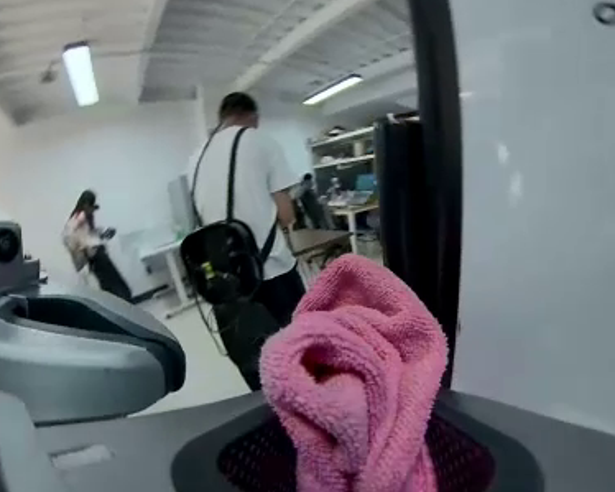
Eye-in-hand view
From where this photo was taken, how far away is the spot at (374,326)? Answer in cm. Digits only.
8.2
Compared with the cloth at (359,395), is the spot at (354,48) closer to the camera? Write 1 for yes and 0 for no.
0
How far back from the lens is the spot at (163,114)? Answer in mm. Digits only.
2967
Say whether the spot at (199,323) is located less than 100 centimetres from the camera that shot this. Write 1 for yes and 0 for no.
0
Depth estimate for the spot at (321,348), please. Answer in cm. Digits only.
7.4
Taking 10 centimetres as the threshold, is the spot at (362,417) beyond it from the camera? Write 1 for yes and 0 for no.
0
